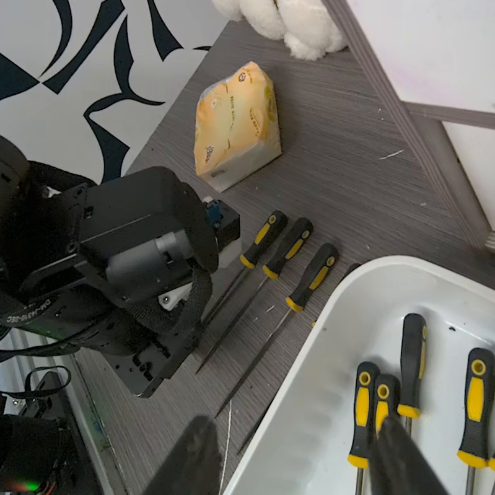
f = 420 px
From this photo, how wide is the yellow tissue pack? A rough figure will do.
11 centimetres
